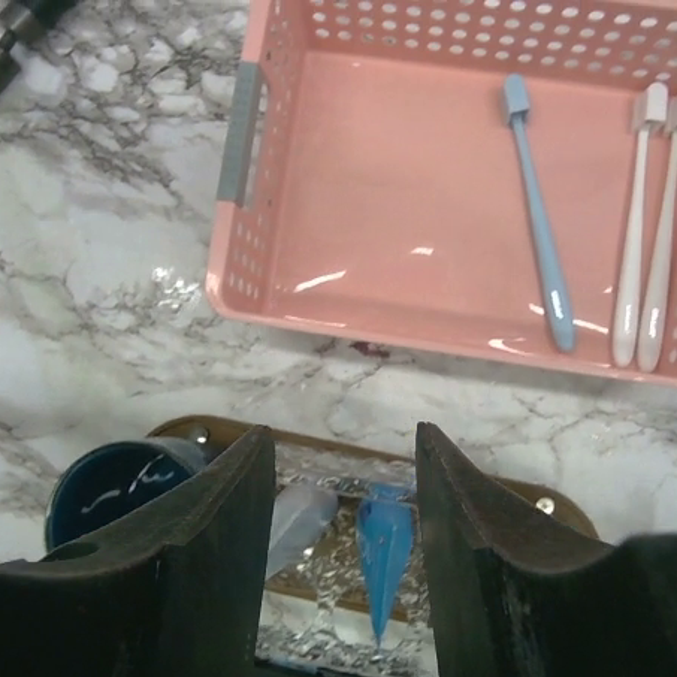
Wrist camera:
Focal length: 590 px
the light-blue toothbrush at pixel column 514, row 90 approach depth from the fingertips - 296 mm
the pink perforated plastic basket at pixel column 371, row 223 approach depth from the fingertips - 249 mm
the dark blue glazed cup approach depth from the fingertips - 92 mm
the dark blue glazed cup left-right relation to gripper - left
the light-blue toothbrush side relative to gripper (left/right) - right
